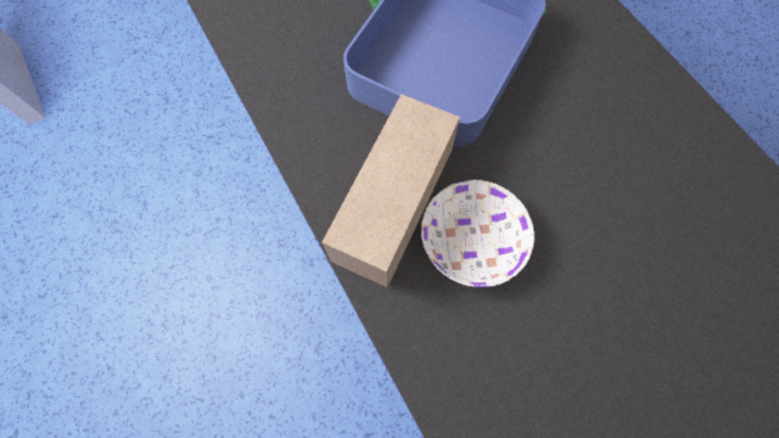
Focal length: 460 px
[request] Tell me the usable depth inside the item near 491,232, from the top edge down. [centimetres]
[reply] 3.8 centimeters
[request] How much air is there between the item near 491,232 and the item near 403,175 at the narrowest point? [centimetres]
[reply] 0.6 centimeters
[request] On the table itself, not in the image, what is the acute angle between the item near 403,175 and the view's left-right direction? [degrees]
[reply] 65°
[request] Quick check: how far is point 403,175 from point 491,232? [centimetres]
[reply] 17.4 centimeters
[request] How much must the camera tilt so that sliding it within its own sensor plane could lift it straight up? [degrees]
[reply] 70°
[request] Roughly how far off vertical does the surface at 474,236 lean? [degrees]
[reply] 90°
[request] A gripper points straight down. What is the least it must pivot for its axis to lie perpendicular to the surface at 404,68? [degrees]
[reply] 0°
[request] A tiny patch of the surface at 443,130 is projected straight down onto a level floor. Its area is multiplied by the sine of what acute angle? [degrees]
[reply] 89°
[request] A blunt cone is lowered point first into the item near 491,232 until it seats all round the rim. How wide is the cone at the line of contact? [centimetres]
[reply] 15.8 centimeters
